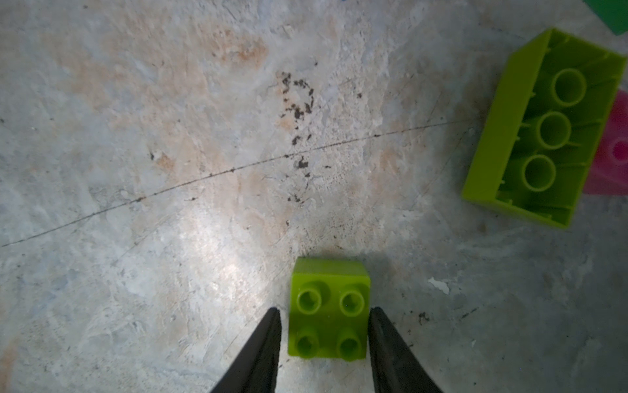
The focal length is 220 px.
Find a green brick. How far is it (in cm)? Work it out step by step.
Location: (330, 291)
Opposite edges: (290, 307), (369, 312)
Apparent size = √((369 − 290)² + (312 − 307)²) = 79 px
Physical size ≈ 3.2 cm
Depth = focal length × physical size ÷ apparent size = 220 × 3.2 ÷ 79 = 8.9 cm
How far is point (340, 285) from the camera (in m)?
0.087
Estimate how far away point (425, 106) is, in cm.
10.3
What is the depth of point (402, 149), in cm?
10.4
